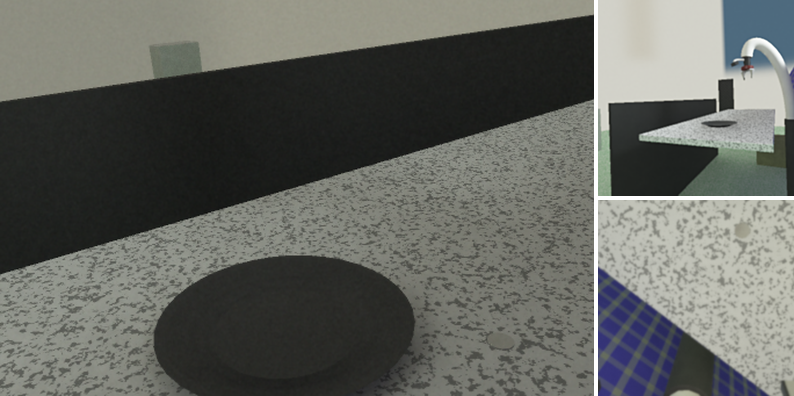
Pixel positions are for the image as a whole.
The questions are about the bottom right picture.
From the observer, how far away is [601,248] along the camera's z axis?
0.405m

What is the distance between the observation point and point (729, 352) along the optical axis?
453 millimetres

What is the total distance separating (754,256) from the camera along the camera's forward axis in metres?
0.383

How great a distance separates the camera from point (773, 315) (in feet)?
1.368

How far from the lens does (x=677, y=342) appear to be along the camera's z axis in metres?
0.772

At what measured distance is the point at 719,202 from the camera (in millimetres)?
359

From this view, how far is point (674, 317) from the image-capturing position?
43.8 cm

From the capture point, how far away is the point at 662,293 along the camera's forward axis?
0.423 m

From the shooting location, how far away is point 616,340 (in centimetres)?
61.5
